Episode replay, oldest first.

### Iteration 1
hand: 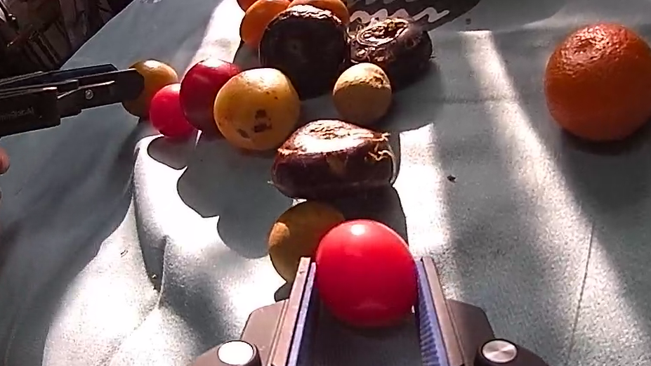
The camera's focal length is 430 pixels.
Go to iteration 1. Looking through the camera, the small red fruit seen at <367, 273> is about 11 cm away.

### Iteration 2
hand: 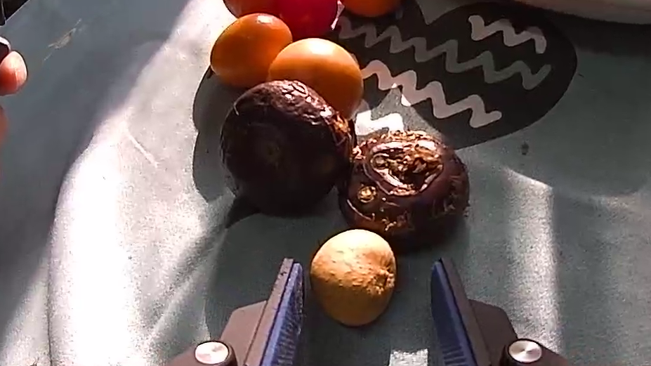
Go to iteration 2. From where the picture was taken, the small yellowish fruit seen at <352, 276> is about 12 cm away.
